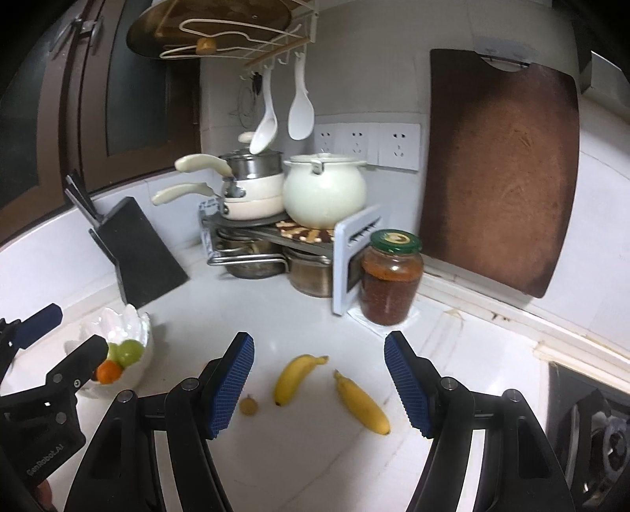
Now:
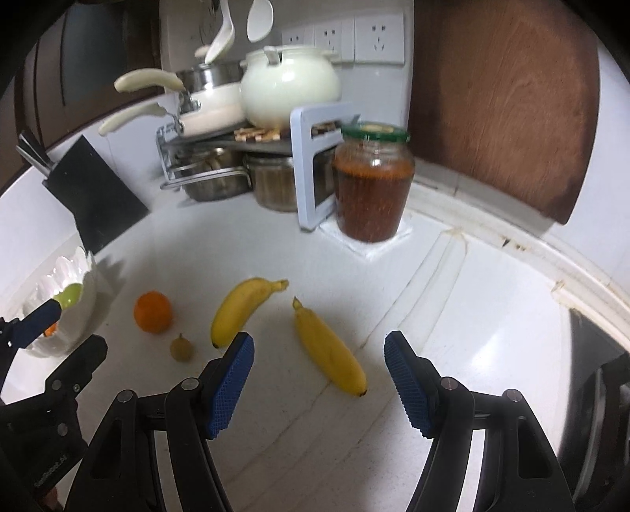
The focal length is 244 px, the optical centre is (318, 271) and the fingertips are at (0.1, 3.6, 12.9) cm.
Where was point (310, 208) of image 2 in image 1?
[343, 300]
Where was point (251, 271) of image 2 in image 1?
[299, 349]
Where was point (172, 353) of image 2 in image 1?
[241, 409]
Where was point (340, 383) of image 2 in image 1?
[370, 427]
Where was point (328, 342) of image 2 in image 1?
[362, 399]
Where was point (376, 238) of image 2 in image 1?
[392, 322]
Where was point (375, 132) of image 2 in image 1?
[396, 244]
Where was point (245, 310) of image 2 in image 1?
[299, 380]
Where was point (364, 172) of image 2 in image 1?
[387, 276]
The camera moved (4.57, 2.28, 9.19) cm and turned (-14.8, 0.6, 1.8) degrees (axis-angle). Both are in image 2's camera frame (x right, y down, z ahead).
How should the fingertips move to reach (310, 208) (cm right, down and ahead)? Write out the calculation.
Same point in image 1: (343, 300)
Lens distortion: small
Without the rotation = (343, 300) rotated by (14.8, -0.6, -1.8) degrees = (340, 236)
Parallax in x = 340 - 310 = 30 px
Pixels from centre = 340 - 318 = 22 px
Depth = (focal length * move right - pixels from centre * move ahead) / parallax = (244 * 4.57 - 22 * 9.19) / 30 = (1115.08 - 202.18) / 30 = 912.9 / 30 = 30.4 cm
Right of the camera: about -1.1 cm
Down from the camera: about -8.0 cm
From the fingertips = (right, down, depth) - fingertips = (-1.1, -8.0, 30.4) - (0.1, 3.6, 12.9) = (-1.2, -11.6, 17.5) cm
Between the fingers? no
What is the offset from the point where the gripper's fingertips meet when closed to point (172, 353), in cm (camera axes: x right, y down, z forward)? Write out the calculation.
Same point in image 1: (241, 409)
Lens distortion: too large to triangulate
Estimated depth: about 19.1 cm
Right of the camera: about -13.8 cm
Down from the camera: about 7.8 cm
From the fingertips = (right, down, depth) - fingertips = (-13.8, 7.8, 19.1) - (0.1, 3.6, 12.9) = (-13.9, 4.2, 6.2) cm
Between the fingers? no
